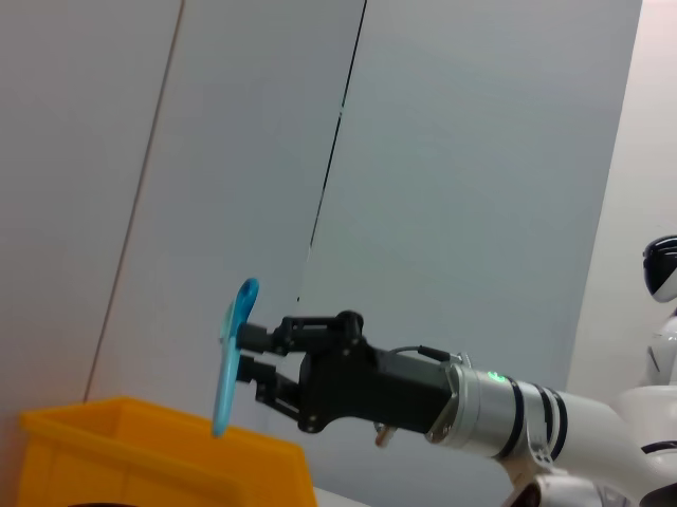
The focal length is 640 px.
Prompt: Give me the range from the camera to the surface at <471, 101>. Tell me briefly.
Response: In this image, the depth of the surface at <471, 101> is roughly 969 mm.

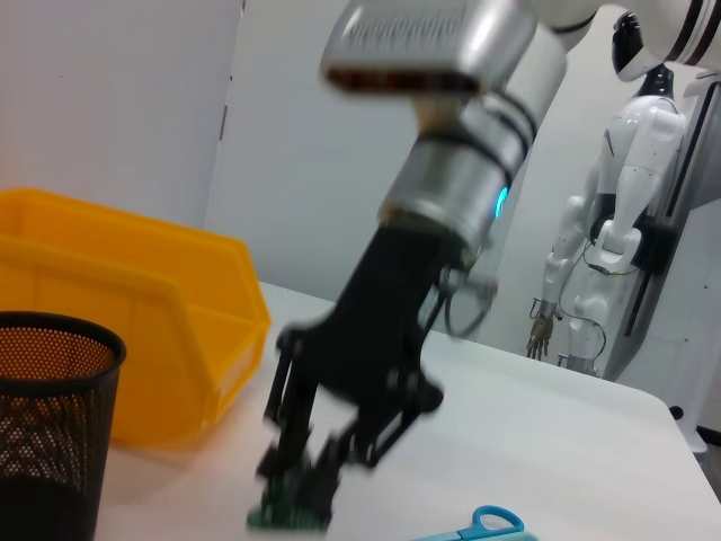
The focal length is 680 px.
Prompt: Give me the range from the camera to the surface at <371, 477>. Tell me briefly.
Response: In this image, the depth of the surface at <371, 477> is roughly 474 mm.

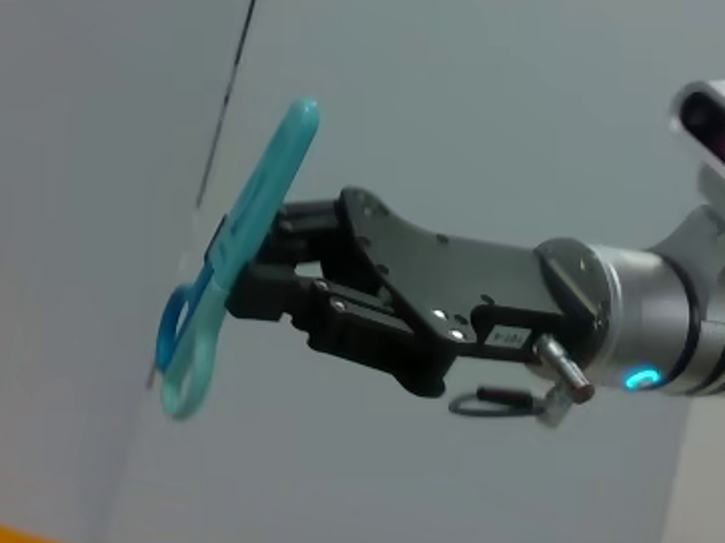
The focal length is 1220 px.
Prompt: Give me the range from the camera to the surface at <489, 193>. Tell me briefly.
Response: In this image, the depth of the surface at <489, 193> is roughly 945 mm.

